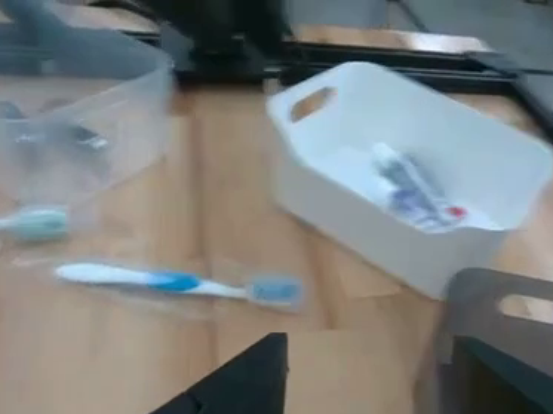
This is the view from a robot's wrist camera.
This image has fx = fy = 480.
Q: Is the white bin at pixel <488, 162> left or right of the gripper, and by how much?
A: Right 118 mm
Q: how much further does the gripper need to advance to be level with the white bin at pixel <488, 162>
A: Around 312 mm
